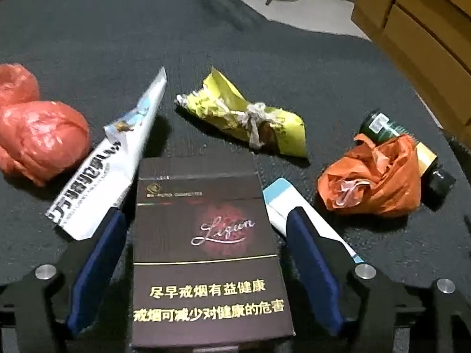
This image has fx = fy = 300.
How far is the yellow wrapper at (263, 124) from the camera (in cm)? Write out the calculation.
Actual span ≈ 7.3 cm
Edge pixels: (200, 89), (306, 149)
Span in the image = √((306 - 200)² + (149 - 89)²) = 122 px
Distance from the camera = focal length · actual span / span in the image = 300 · 7.3 / 122 = 18.0 cm
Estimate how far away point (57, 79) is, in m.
0.206
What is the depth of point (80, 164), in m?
0.143
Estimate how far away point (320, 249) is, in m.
0.084
